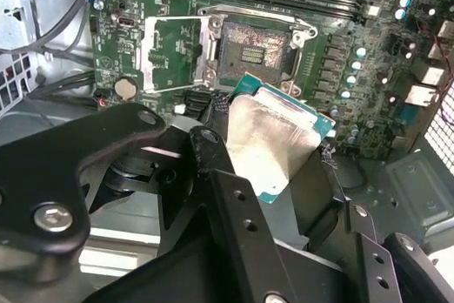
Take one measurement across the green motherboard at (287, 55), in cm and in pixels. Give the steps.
Physical size ~ 29.4 cm
Opposite edges: (95, 55), (429, 55)
Size in pixels = 429 - 95 = 334 px
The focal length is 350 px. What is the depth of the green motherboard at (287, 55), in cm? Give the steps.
Depth = focal length * physical size / size in pixels = 350 * 29.4 / 334 = 30.8 cm
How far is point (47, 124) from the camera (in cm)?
33.5
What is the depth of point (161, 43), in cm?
30.4
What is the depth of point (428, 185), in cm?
27.5
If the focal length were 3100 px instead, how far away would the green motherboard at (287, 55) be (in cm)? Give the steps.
Depth = focal length * physical size / size in pixels = 3100 * 29.4 / 334 = 272.9 cm
